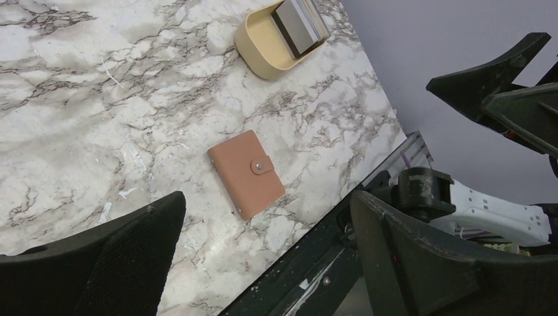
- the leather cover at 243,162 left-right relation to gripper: left
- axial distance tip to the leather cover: 164 mm
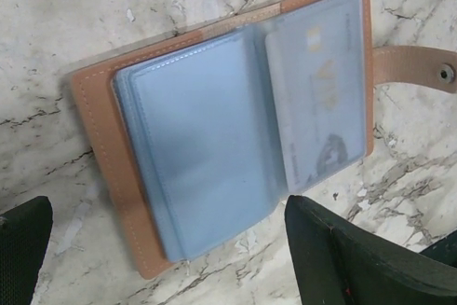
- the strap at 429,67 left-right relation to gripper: right
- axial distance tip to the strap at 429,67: 83 mm
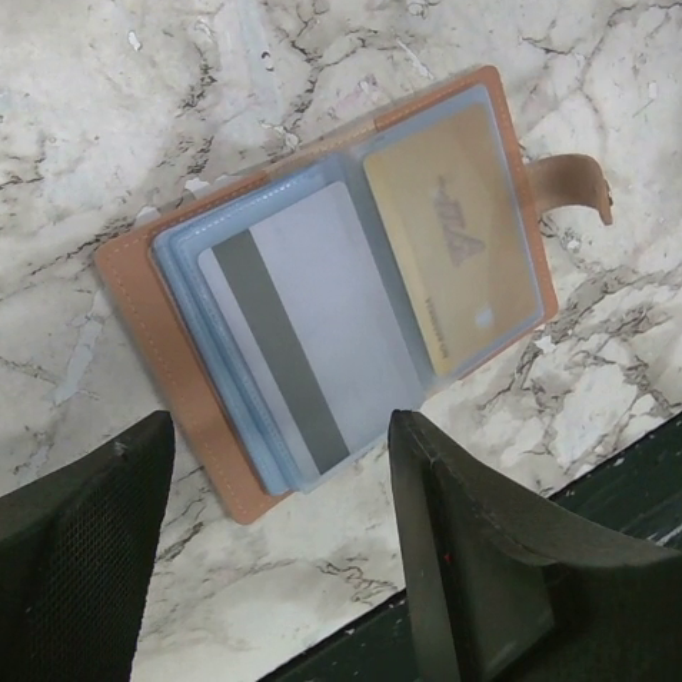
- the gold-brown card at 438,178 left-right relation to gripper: right
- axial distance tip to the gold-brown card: 100 mm
